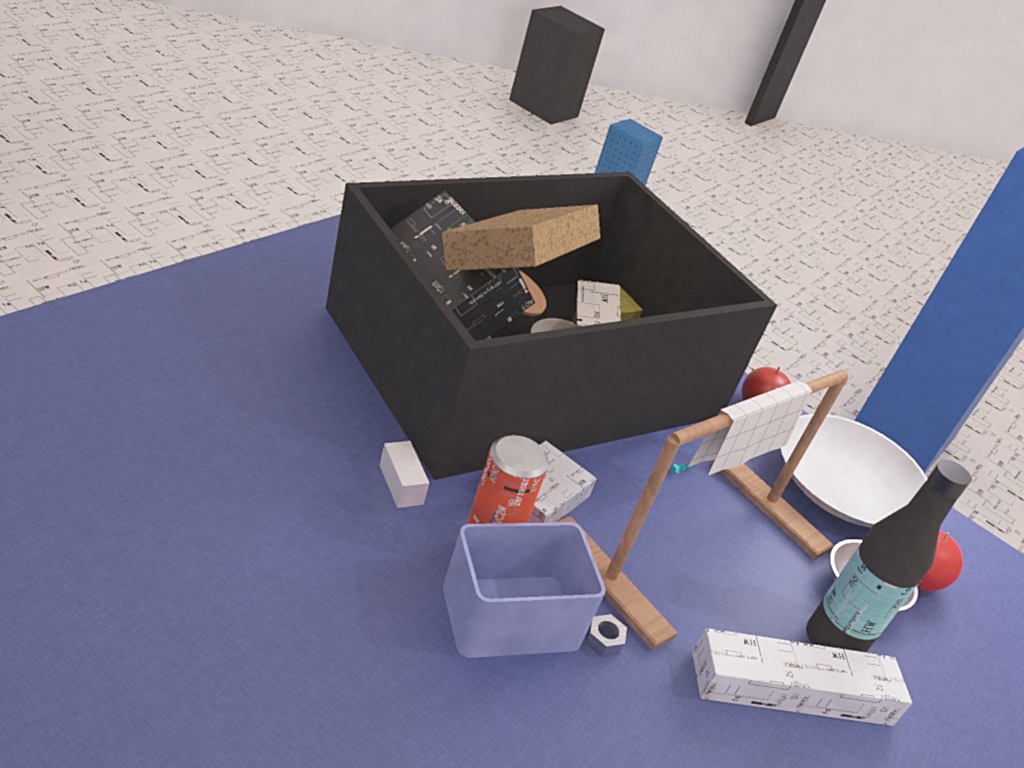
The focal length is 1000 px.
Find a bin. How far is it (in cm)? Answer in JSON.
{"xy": [520, 574], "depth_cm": 93.3}
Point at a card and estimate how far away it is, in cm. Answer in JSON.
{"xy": [597, 303], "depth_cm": 124.7}
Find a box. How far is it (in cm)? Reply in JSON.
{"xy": [520, 238], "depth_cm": 96.2}
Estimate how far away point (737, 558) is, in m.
1.034
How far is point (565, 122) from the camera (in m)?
3.409
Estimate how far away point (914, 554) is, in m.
0.868
